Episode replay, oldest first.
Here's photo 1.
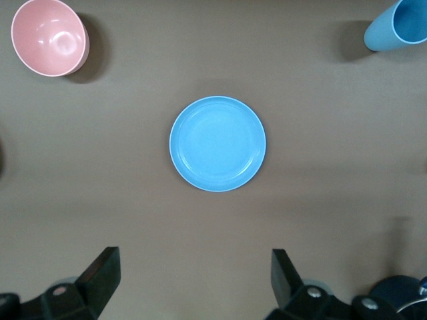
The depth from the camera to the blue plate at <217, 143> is 54.9 centimetres.
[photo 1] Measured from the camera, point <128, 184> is 57.1 centimetres away.
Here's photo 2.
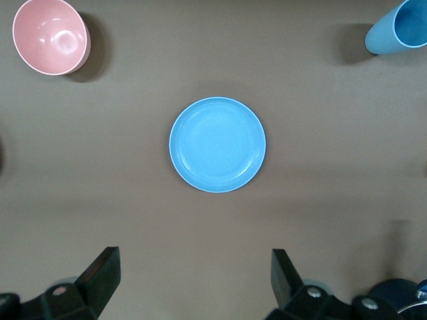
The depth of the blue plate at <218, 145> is 54.9 centimetres.
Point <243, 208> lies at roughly 57.7 centimetres from the camera.
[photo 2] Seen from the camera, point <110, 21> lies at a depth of 51.0 centimetres.
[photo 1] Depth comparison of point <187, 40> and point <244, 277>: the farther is point <244, 277>.
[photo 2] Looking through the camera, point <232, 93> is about 53.3 centimetres away.
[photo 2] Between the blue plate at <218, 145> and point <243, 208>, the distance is 15.3 centimetres.
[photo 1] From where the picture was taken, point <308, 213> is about 57.8 centimetres away.
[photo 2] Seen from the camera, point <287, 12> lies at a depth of 50.3 centimetres.
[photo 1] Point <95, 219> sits 58.7 centimetres from the camera.
